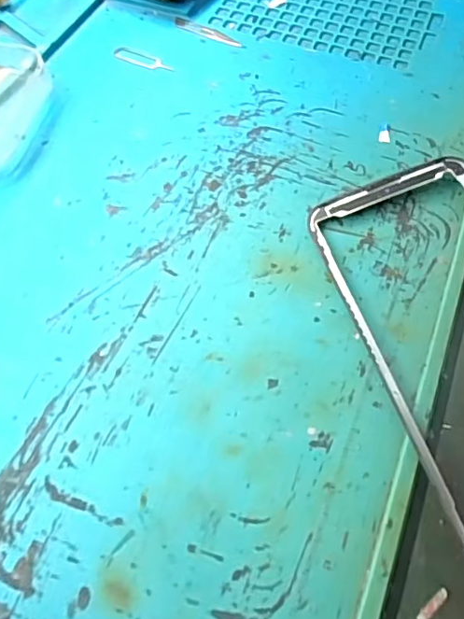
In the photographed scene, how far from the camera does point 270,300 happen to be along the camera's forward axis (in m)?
0.200

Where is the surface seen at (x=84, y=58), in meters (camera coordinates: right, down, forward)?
(-0.068, -0.119, 0.266)

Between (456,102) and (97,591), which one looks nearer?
(97,591)

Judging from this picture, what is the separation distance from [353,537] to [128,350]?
9.0 centimetres

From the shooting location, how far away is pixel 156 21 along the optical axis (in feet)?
0.895

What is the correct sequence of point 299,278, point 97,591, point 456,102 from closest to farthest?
point 97,591, point 299,278, point 456,102

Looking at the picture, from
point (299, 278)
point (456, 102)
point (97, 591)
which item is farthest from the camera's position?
point (456, 102)

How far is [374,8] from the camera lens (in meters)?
0.259

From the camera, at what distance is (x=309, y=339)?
0.631 feet

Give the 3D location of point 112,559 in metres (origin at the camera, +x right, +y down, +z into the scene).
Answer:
(-0.029, 0.064, 0.175)

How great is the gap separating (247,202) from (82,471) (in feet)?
0.341

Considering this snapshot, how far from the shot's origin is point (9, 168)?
0.239 meters

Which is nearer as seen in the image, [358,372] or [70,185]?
[358,372]

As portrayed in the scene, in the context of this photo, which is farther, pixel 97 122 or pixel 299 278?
pixel 97 122

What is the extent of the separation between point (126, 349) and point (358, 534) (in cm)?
9.1

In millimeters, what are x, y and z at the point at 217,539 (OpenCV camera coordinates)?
(-2, 60, 173)

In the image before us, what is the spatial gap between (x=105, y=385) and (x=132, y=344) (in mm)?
15

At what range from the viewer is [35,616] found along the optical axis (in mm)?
172

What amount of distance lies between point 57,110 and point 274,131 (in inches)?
3.72

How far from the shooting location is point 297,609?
0.162 meters

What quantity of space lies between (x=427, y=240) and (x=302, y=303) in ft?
0.171

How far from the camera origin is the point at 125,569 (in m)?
0.174

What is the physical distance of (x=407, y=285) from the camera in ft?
0.636
